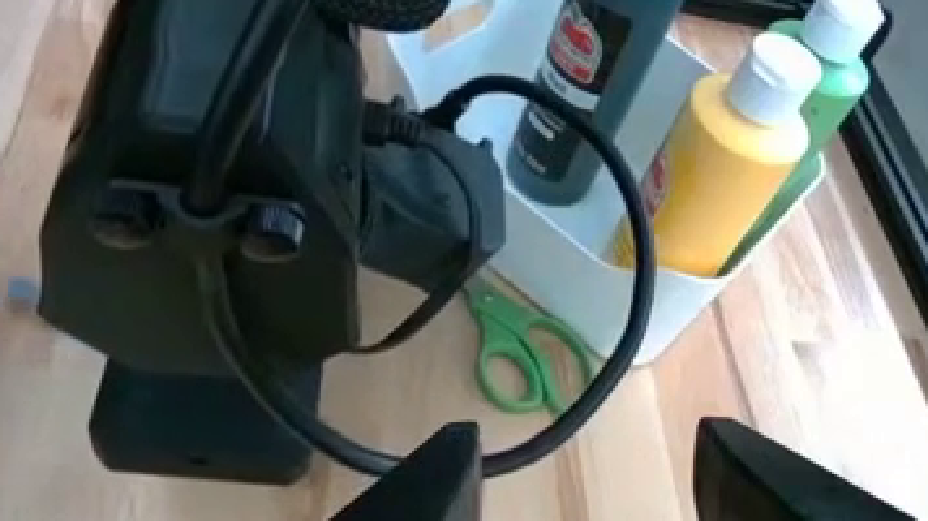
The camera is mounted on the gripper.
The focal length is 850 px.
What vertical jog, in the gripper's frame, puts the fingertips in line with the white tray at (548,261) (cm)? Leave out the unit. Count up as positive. -5.4
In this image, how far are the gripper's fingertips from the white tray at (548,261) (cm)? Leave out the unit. 28.6
